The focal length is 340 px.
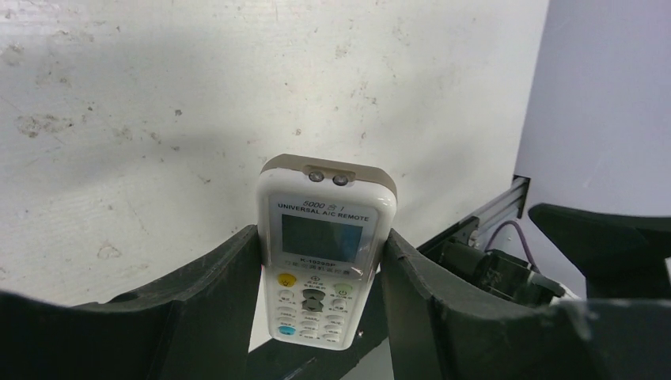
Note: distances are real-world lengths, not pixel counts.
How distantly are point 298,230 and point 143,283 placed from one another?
0.161 m

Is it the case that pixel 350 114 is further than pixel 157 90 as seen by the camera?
Yes

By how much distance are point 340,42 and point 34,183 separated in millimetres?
223

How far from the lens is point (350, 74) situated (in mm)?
294

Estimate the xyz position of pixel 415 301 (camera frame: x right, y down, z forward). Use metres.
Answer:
(0.020, 0.026, 0.083)

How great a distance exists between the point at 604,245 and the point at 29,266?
1.197 ft

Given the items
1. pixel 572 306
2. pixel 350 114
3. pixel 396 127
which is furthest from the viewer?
pixel 396 127

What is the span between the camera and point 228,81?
0.740 feet

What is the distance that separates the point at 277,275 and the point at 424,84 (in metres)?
0.297

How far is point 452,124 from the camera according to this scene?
43.2 centimetres

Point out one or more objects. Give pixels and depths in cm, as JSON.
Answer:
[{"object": "remote control", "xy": [325, 237], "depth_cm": 12.7}]

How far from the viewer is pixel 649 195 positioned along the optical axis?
1.804 ft

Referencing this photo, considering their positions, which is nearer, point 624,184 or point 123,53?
point 123,53

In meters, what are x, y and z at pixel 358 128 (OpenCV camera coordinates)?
(0.024, -0.061, 0.322)

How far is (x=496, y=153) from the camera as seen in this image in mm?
553

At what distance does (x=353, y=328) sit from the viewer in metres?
0.175

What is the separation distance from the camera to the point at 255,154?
25.6 centimetres

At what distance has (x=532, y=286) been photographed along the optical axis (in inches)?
16.07
